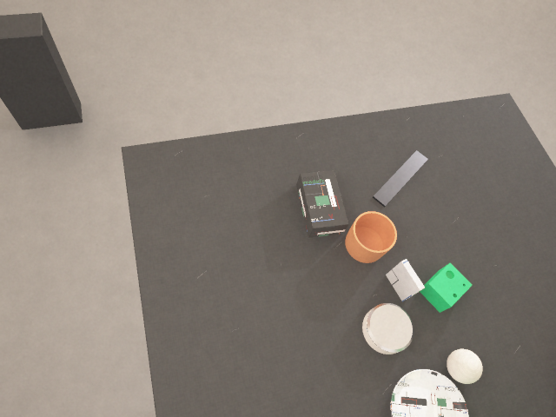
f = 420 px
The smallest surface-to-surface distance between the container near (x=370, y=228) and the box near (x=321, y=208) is 0.6 cm.
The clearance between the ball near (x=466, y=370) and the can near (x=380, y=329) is 7.0 cm.
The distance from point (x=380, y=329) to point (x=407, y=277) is 10.3 cm.
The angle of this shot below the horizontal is 62 deg.
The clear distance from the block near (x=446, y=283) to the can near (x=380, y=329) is 6.6 cm.
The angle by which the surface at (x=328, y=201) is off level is 0 deg.
